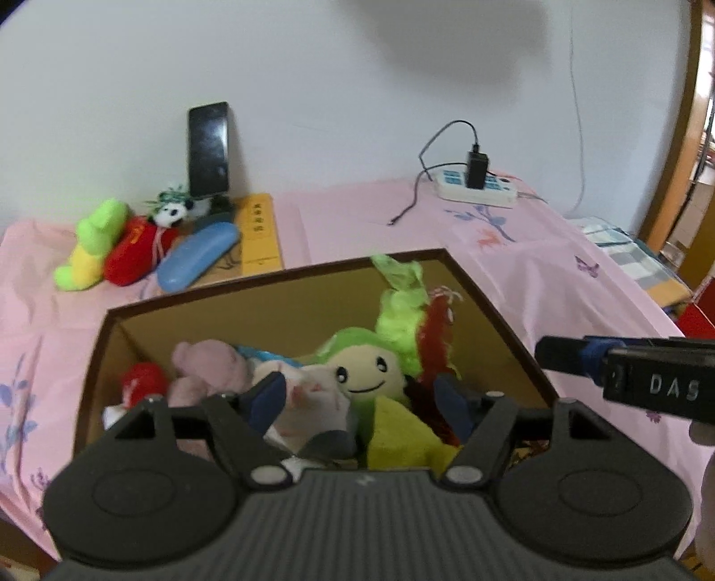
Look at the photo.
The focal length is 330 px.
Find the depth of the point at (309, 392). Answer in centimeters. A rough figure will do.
Somewhere near 18 centimeters.
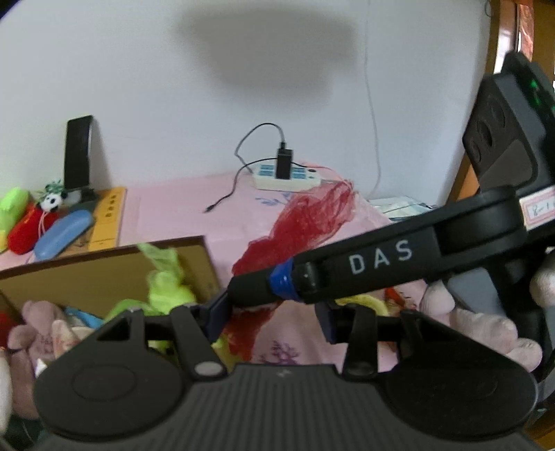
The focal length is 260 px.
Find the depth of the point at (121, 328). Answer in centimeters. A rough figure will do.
Somewhere near 8 centimeters.
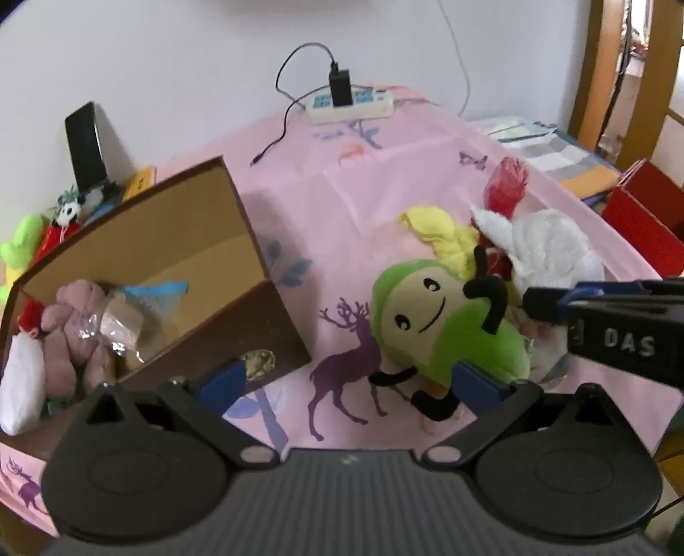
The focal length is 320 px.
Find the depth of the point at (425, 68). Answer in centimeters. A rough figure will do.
Somewhere near 63 centimeters.
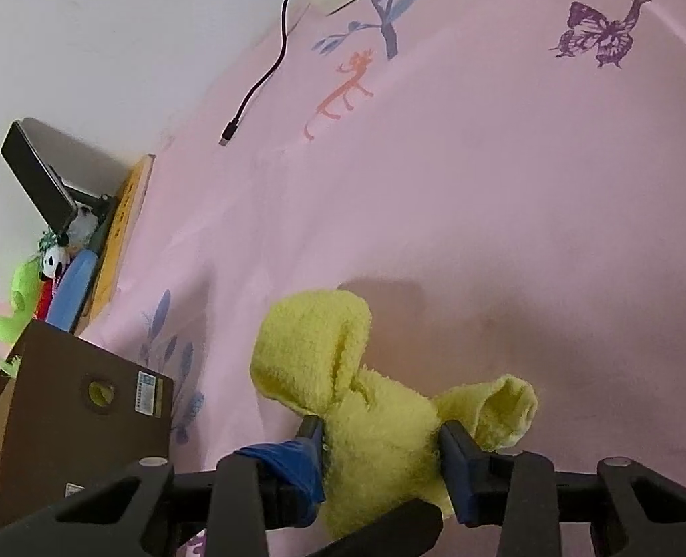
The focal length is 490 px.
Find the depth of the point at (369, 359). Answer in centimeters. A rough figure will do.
Somewhere near 20 centimeters.
